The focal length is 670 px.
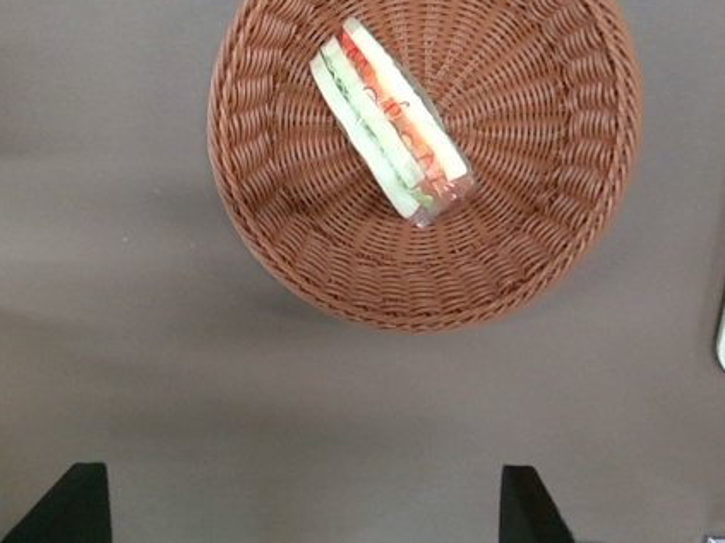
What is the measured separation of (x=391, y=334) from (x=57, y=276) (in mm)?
277

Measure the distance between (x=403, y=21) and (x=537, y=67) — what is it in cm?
10.2

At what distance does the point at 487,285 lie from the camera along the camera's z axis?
504mm

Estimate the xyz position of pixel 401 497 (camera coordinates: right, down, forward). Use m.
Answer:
(0.036, 0.205, 0.606)

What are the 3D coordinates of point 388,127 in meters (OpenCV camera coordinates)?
(0.016, -0.089, 0.407)

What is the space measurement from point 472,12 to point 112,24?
26.0cm

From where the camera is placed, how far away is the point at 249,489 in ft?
1.970

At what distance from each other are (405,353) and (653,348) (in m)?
0.212

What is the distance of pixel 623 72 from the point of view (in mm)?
435

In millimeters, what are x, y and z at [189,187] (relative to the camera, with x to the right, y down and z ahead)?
(-135, -66, 516)

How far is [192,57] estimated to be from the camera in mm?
486

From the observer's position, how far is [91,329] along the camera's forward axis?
21.66 inches

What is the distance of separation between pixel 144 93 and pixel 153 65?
2.1 centimetres

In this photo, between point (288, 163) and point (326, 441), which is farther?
point (326, 441)

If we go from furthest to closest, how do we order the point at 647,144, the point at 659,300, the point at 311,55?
1. the point at 659,300
2. the point at 647,144
3. the point at 311,55

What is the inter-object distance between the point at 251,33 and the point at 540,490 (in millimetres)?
376

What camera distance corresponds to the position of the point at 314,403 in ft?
1.886

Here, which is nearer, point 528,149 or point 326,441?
point 528,149

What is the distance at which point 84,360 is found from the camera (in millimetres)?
559

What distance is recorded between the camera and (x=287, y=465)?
59.4 centimetres

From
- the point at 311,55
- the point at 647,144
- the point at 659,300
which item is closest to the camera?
the point at 311,55

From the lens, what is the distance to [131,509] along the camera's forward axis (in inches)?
23.81
